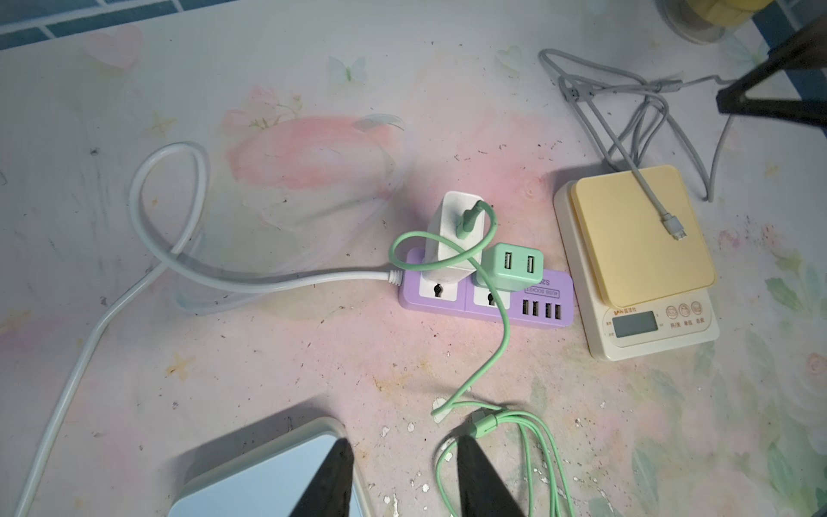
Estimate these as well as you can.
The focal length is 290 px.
If a waterline drawn on the image rose steadily from its bottom edge, which of the white adapter located at (458, 201) or the purple power strip located at (547, 300) would it reach first?
the purple power strip
Taking leftward in the camera view as positive, is the sideways position of the green USB plug located at (512, 264) minus that of the gripper negative or positive?
negative
